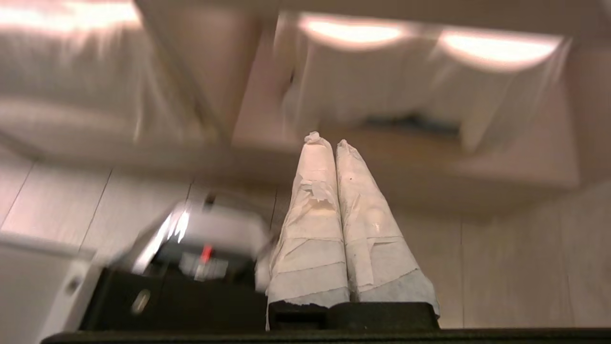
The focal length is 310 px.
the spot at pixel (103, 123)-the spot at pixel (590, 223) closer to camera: the spot at pixel (103, 123)
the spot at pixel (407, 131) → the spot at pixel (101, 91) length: 74.0 cm
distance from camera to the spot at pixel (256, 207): 110.5 cm
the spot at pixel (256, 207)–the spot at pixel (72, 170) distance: 73.7 cm
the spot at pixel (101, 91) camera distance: 74.2 cm
